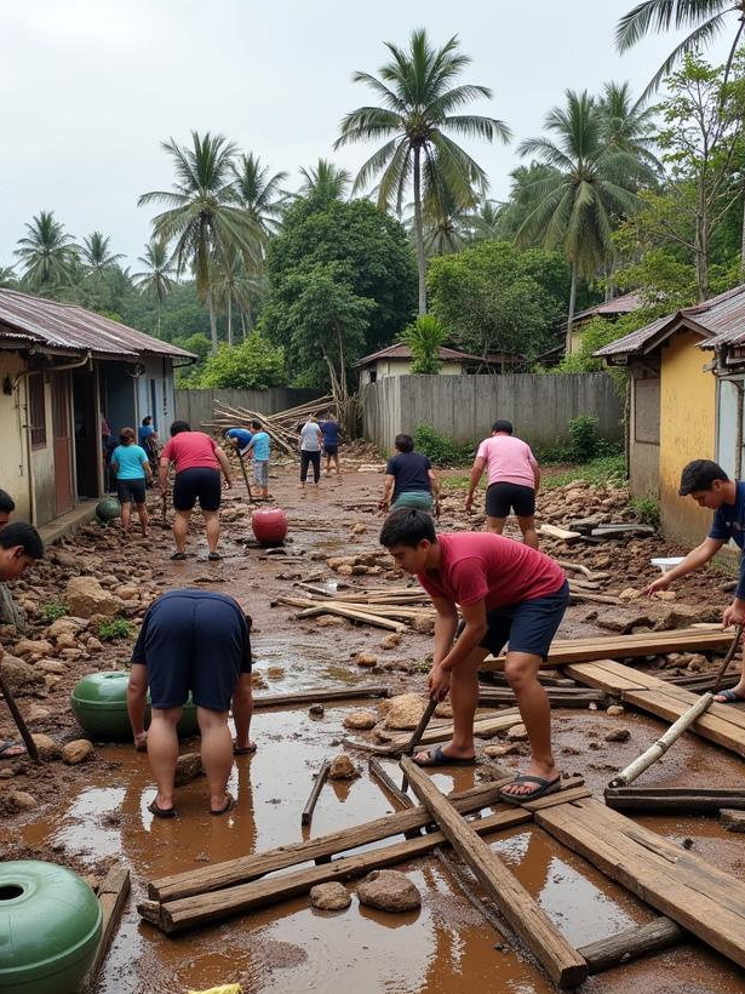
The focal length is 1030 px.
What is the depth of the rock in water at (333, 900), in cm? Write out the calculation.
Opposite edges: (309, 898), (352, 898)
True size ≈ 19.6 cm
Size in the image = 352 - 309 = 43 px
Depth = focal length × true size / size in the image = 1030 × 19.6 / 43 = 469.5 cm
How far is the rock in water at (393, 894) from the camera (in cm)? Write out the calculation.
Opposite edges: (356, 894), (421, 894)
True size ≈ 29.1 cm
Size in the image = 421 - 356 = 65 px
Depth = focal length × true size / size in the image = 1030 × 29.1 / 65 = 461.1 cm
